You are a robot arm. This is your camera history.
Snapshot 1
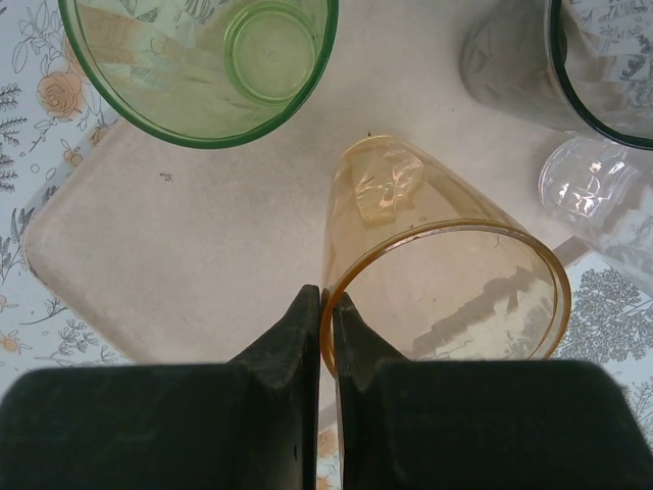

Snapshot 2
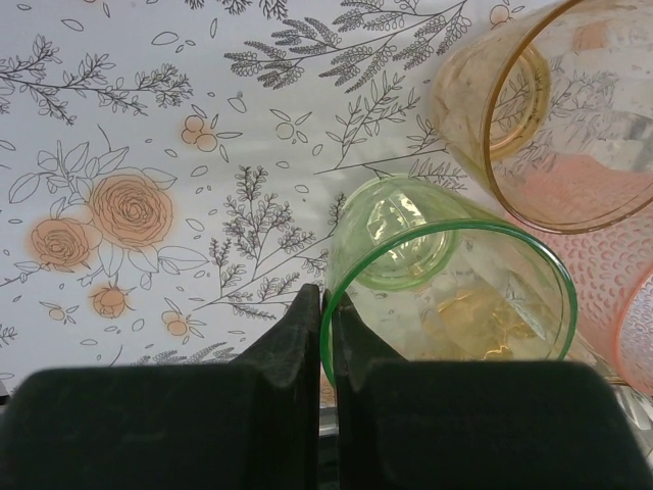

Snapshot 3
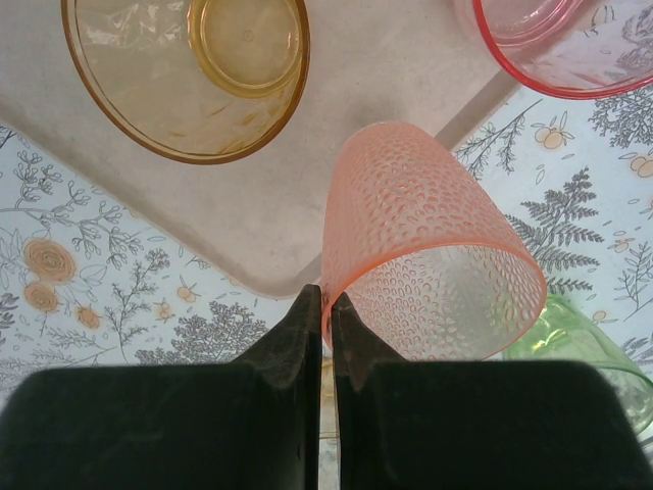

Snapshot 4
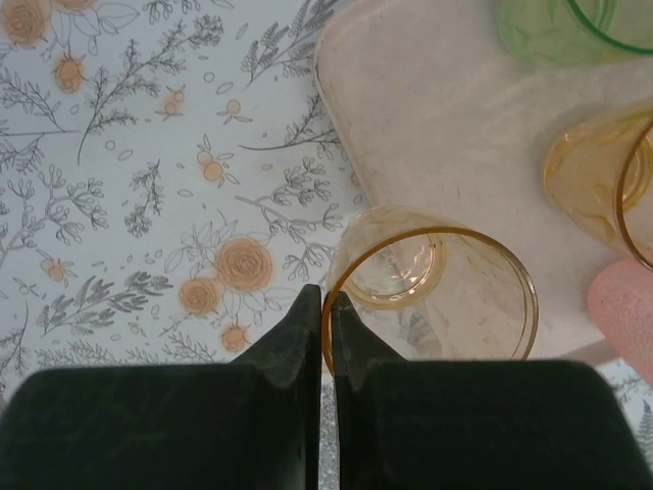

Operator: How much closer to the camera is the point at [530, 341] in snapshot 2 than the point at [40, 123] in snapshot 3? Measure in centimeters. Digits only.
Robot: 9.3
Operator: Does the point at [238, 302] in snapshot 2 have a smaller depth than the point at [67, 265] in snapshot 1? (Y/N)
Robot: Y
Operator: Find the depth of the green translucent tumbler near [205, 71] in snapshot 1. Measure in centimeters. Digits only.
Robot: 25.1
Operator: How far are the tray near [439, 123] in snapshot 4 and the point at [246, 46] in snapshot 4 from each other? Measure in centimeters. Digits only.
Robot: 12.5
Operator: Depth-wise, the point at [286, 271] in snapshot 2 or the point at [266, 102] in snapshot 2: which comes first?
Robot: point at [266, 102] in snapshot 2
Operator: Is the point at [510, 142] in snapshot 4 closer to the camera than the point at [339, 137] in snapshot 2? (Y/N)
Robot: N
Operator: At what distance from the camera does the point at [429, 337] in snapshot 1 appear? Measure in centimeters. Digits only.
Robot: 16.5
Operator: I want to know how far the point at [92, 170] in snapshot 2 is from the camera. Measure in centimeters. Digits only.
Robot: 18.8
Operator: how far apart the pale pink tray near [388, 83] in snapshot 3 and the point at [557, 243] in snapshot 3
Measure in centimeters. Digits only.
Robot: 15.3
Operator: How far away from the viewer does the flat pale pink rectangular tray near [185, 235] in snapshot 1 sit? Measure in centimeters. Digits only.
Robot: 28.9
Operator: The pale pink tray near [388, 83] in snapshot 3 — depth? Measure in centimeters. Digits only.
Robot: 21.7
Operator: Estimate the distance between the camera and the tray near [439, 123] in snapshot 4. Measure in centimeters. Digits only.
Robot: 24.1
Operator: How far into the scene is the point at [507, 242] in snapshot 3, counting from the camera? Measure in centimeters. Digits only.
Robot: 12.3
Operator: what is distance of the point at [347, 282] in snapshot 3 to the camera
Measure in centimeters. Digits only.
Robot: 12.7
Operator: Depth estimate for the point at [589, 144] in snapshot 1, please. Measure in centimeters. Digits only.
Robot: 25.3
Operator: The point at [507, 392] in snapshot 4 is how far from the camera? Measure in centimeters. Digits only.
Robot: 3.2
